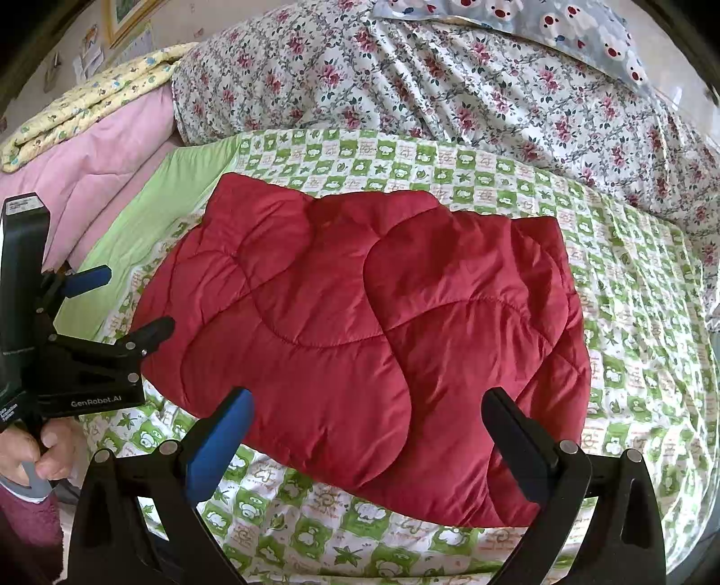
depth gap the spot at (169, 151) vs the spot at (359, 146) (cm): 12.8
depth offset the spot at (308, 186) relative to the spot at (330, 254) (cm): 25.4
the spot at (433, 372) depth from viewpoint (cm): 17.9
the spot at (470, 298) z distance from camera (cm): 20.6
